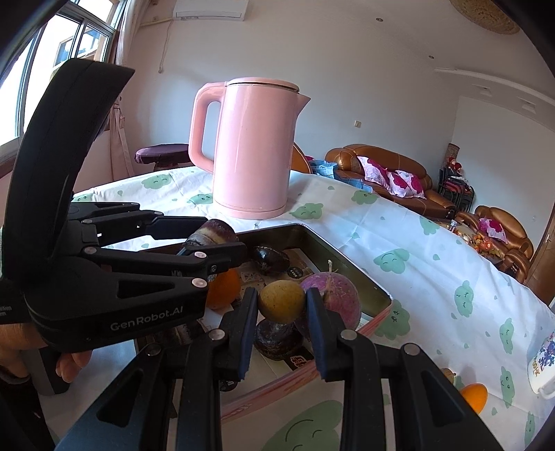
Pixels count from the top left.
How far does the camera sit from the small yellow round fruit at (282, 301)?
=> 11.0 centimetres
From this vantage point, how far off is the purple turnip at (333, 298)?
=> 12.2 centimetres
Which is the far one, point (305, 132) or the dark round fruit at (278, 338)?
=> point (305, 132)
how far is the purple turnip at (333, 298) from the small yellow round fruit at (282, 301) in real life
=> 3.4 centimetres
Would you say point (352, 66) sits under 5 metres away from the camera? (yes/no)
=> yes
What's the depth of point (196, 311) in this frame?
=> 8.5 centimetres
